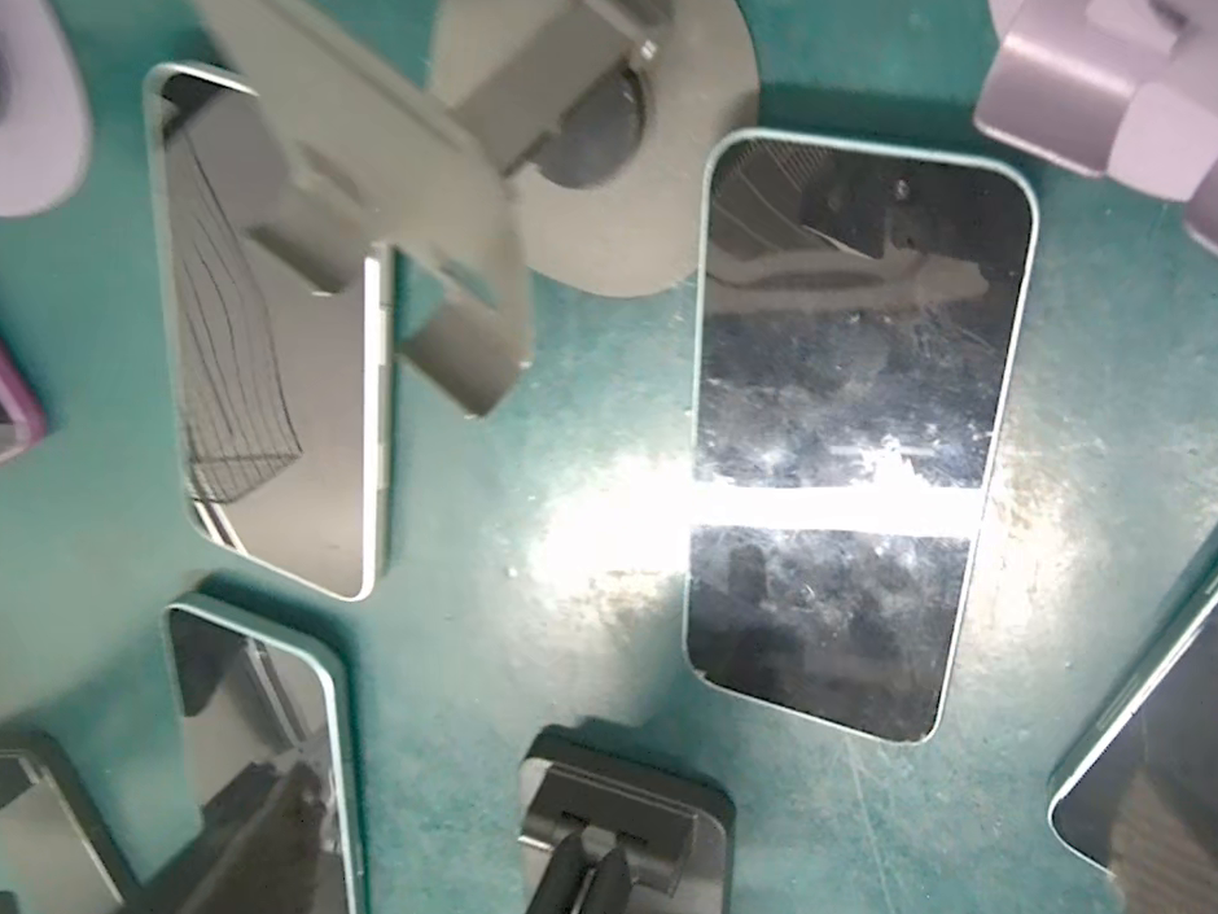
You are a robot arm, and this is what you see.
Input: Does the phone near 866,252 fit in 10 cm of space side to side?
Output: yes
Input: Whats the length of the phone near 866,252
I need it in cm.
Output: approx. 15.0 cm
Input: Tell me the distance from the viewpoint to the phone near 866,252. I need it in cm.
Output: approx. 20.2 cm
